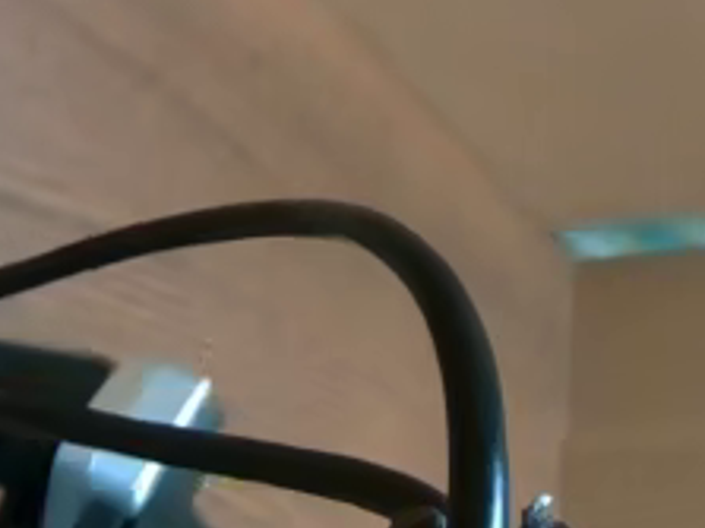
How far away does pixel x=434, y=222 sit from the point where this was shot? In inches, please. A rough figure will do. 36 inches
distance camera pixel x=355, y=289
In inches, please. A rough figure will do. 32 inches
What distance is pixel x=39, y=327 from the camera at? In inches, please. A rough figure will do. 22 inches
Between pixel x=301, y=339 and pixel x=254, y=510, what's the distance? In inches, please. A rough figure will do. 5 inches
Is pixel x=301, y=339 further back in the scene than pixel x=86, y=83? yep
